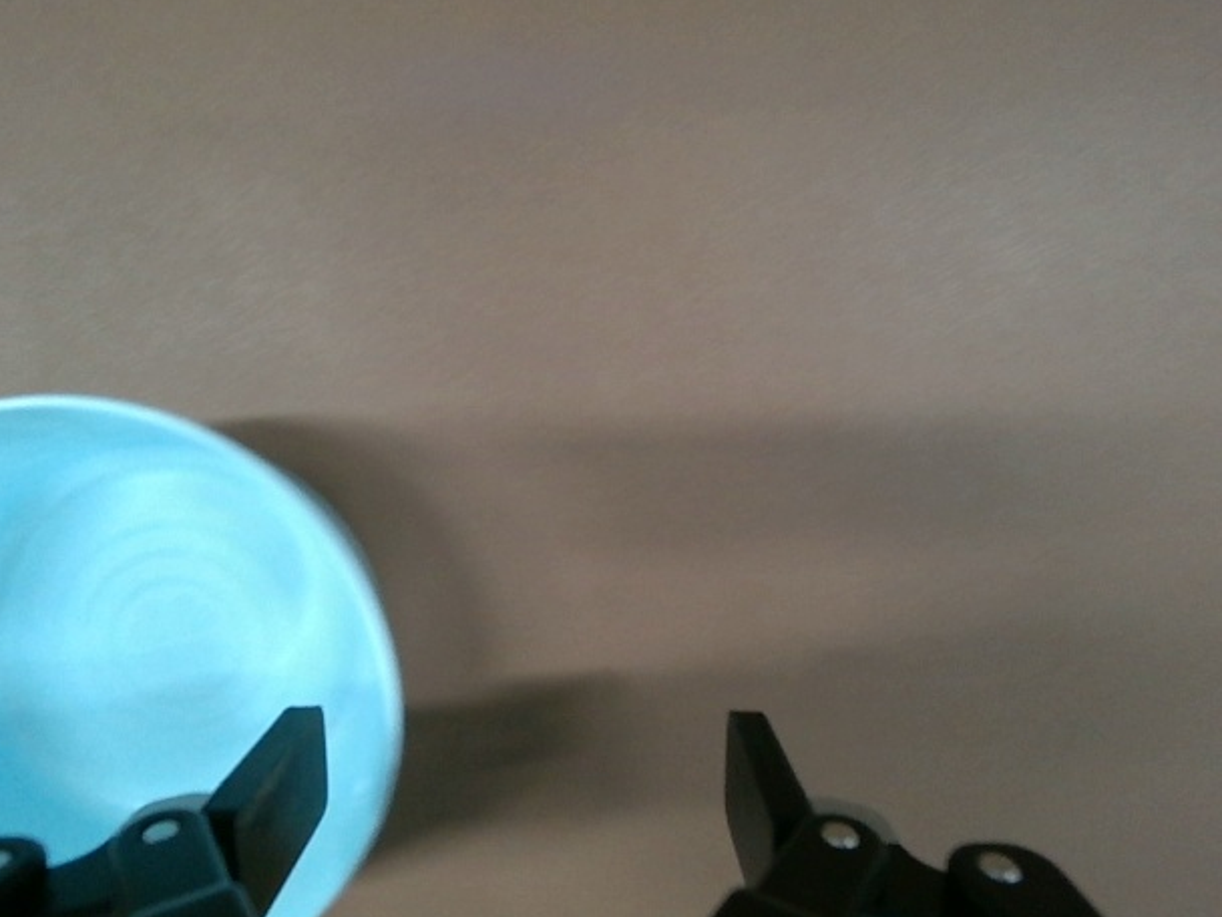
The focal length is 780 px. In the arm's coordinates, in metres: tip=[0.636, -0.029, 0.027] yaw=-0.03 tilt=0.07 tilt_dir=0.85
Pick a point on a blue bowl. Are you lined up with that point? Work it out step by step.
Blue bowl: at (137, 632)
Spot straight below the gripper: (534, 685)
Gap right in the picture ≈ -0.096 m
Gap up in the picture ≈ 0.016 m
Picture right, in the arm's axes = (cos(yaw), sin(yaw)) = (cos(-0.03), sin(-0.03)) = (1.000, -0.030)
Picture up, in the arm's axes = (-sin(yaw), cos(yaw)) = (0.030, 1.000)
Move = gap right · picture right + gap up · picture up = -0.096 · (1.000, -0.030) + 0.016 · (0.030, 1.000) = (-0.096, 0.019) m
New position = tip + move = (0.636, -0.029) + (-0.096, 0.019) = (0.540, -0.010) m
Length of the move = √((-0.096)² + 0.019²) = 0.098 m
Lined up (within 0.02 m)? 0.098 ≥ 0.02, so no
